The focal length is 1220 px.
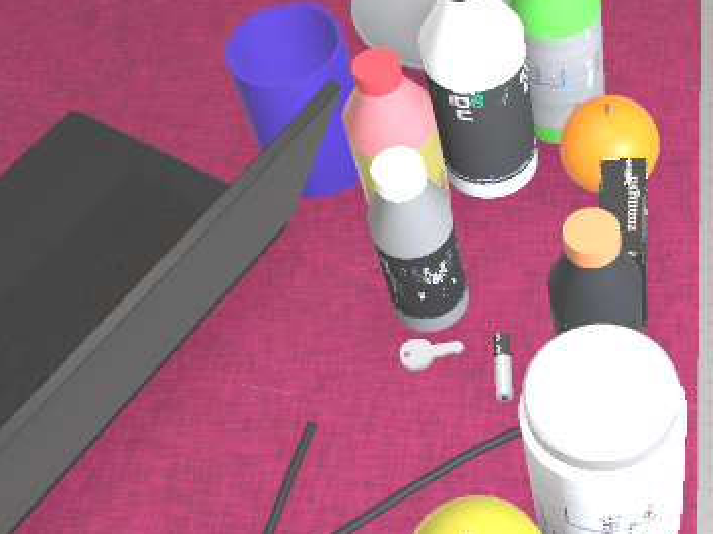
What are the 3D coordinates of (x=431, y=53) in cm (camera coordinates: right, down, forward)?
(4.7, -13.2, 75.4)

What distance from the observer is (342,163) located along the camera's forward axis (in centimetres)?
85.3

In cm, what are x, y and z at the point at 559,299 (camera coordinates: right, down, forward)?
(11.0, 1.8, 65.3)

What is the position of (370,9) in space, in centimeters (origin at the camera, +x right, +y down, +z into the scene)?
(1.2, -19.9, 94.5)

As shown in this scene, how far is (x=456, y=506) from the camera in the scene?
0.642 metres

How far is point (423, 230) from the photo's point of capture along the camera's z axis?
2.329 ft

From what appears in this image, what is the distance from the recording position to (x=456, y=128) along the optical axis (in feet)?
2.604

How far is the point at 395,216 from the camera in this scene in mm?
705

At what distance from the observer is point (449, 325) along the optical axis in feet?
2.582

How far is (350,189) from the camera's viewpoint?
2.858 ft

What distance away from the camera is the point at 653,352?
0.581m

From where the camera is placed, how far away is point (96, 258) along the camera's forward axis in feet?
2.826
